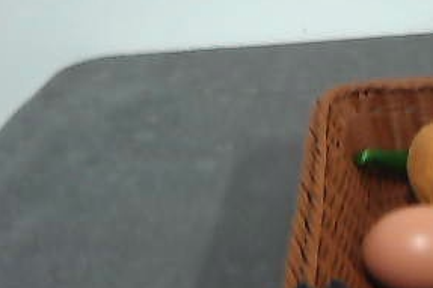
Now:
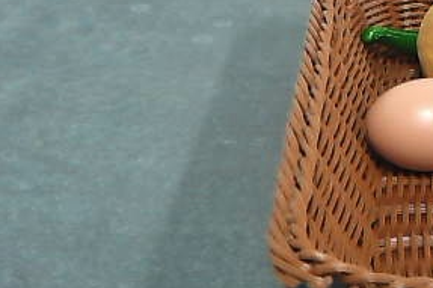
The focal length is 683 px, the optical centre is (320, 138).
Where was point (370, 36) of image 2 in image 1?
[363, 160]
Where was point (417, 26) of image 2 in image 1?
[407, 148]
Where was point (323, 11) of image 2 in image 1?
[317, 142]
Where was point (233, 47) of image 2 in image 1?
[234, 171]
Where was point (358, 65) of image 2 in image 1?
[352, 191]
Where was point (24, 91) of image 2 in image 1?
[36, 226]
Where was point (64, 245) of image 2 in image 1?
out of view
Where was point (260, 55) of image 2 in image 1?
[260, 178]
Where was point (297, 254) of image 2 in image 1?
out of view
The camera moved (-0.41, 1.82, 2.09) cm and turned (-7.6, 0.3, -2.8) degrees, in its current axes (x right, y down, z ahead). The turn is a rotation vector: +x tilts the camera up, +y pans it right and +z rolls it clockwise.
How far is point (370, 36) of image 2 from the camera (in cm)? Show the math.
In image 1: (363, 160)
Lens distortion: small
With the camera's turn undone = (363, 160) rotated by (7.6, -0.3, 2.8) degrees = (361, 71)
Shift in y = 71 − 36 = 35 px
Pixels from centre = 71 − 138 = -67 px
Depth = (focal length × move down − pixels from centre × move ahead) / shift = (683 × 1.82 − (-67) × 2.09) / 35 = (1243.06 − (-140.03)) / 35 = 1383.09 / 35 = 39.5 cm
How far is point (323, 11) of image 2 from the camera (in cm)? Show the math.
In image 1: (317, 142)
Lens distortion: small
With the camera's turn undone = (317, 142) rotated by (7.6, -0.3, 2.8) degrees = (315, 51)
Shift in y = 51 − 11 = 40 px
Pixels from centre = 51 − 138 = -87 px
Depth = (focal length × move down − pixels from centre × move ahead) / shift = (683 × 1.82 − (-87) × 2.09) / 40 = (1243.06 − (-181.83)) / 40 = 1424.89 / 40 = 35.6 cm
